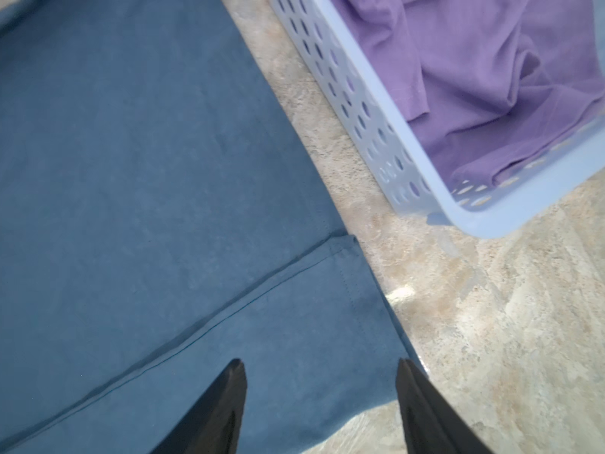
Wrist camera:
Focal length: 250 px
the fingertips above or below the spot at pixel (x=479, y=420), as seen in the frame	above
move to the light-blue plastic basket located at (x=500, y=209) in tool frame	right by 6.6 cm, up by 5.1 cm and forward by 2.7 cm
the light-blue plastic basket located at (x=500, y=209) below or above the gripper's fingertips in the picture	above
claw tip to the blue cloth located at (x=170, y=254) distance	13.3 cm
